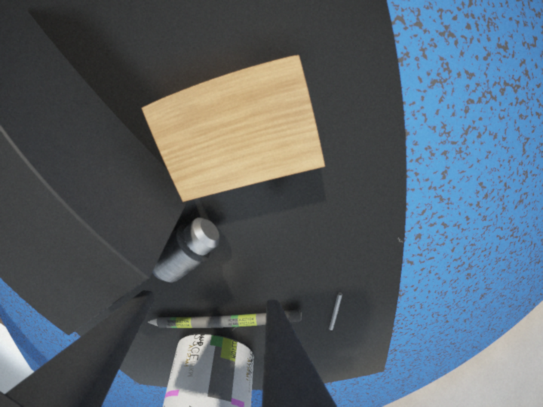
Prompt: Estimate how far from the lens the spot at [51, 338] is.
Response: about 27.6 centimeters

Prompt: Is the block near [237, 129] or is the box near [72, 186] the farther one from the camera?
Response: the block

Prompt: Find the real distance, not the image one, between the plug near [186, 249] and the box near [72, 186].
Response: about 7.1 centimeters

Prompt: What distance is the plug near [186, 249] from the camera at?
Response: about 13.6 centimeters

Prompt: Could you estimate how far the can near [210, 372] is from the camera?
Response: about 17.7 centimeters

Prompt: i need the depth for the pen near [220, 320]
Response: about 19.2 centimeters

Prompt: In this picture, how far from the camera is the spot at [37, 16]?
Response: about 8.2 centimeters

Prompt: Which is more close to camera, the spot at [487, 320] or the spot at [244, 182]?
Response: the spot at [244, 182]

